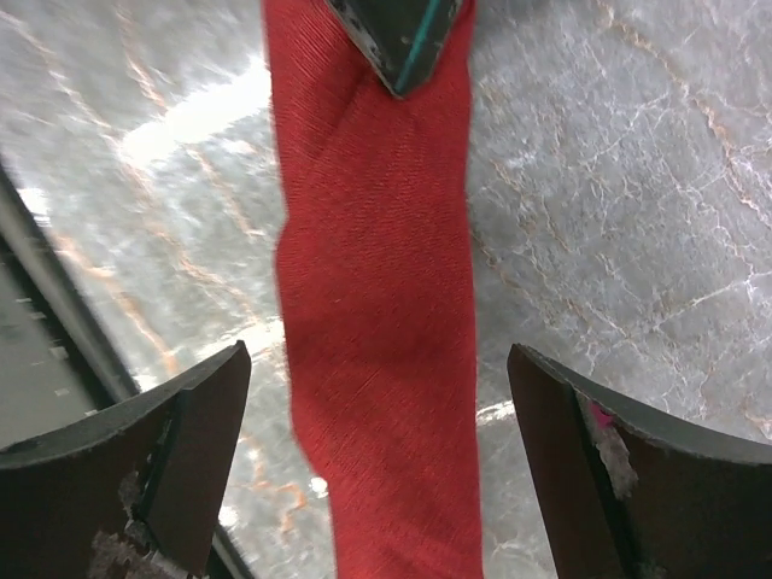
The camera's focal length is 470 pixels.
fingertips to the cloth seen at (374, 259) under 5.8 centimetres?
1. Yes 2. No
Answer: 1
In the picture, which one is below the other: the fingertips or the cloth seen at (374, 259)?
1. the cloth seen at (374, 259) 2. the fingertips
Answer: 2
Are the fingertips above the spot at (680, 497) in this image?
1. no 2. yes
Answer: 2
